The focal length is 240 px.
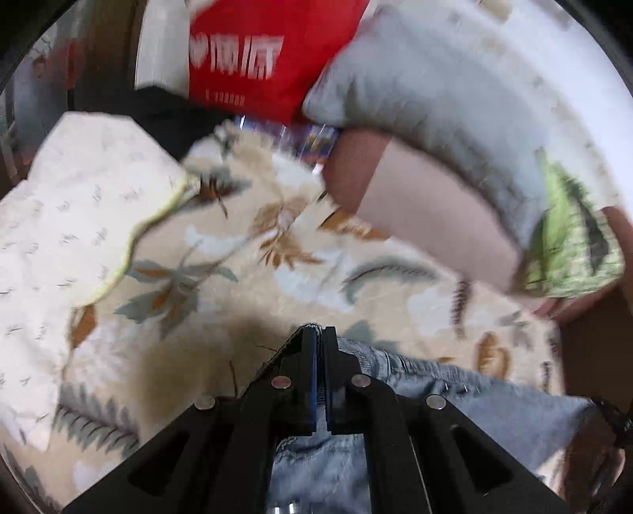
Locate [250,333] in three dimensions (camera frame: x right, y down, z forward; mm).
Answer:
(-69, 67, 245)

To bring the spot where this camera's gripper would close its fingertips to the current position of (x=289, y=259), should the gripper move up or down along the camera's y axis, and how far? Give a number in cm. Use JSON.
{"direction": "up", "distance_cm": 5.1}

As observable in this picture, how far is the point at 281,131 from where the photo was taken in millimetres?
415

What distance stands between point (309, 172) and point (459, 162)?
28.9 centimetres

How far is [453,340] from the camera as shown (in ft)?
1.140

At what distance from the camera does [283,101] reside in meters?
0.355

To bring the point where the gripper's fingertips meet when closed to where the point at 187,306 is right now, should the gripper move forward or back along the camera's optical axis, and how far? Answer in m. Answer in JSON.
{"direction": "forward", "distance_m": 0.079}

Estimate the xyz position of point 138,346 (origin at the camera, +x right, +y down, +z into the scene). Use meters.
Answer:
(-0.182, 0.078, 0.191)

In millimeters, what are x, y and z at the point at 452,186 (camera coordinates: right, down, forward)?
(271, -168, 404)

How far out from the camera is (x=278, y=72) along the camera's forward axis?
0.295 meters

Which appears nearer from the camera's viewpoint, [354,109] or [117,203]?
[117,203]

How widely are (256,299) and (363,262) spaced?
187 mm

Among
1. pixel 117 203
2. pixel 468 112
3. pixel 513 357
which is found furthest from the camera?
pixel 513 357

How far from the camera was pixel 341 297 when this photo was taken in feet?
1.071

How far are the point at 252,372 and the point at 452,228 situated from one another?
45.1 centimetres

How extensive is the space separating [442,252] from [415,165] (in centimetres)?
19.4

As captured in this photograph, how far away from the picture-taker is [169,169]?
26.3 centimetres

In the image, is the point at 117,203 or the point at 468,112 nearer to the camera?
the point at 117,203

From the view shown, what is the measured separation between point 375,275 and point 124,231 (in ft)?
1.184

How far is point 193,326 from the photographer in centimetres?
20.3

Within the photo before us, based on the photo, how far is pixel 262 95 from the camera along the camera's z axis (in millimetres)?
338

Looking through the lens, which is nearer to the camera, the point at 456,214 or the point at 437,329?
the point at 437,329

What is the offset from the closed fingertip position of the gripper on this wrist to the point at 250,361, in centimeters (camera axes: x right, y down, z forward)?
(-6.7, 5.8, 10.1)

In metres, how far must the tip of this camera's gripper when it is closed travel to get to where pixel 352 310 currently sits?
0.196

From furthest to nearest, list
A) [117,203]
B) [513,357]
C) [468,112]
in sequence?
[513,357] > [468,112] > [117,203]

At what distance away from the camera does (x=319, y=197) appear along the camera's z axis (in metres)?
0.452

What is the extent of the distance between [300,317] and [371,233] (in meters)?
0.238
